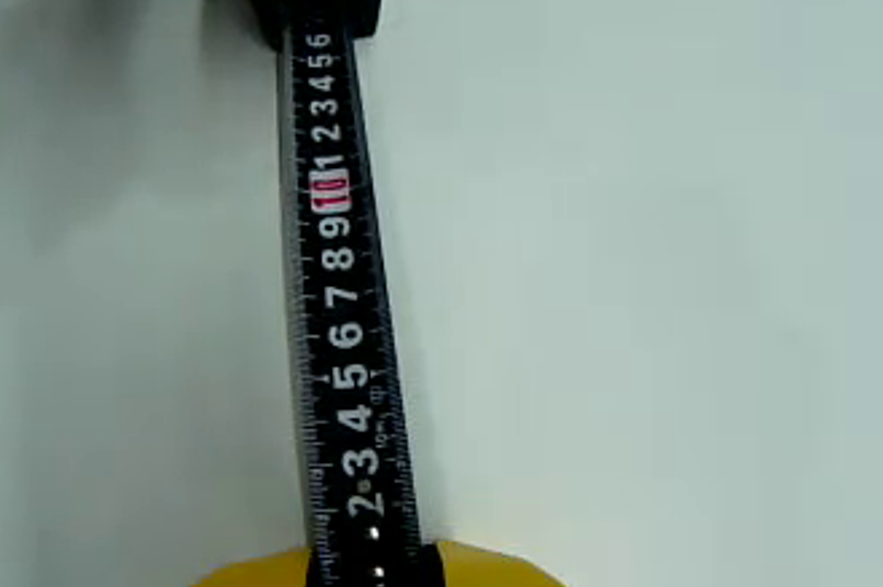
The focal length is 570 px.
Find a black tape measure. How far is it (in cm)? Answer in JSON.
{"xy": [363, 524], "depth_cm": 11.3}
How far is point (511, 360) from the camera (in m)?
0.141
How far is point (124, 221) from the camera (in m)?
0.163
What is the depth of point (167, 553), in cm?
12.7
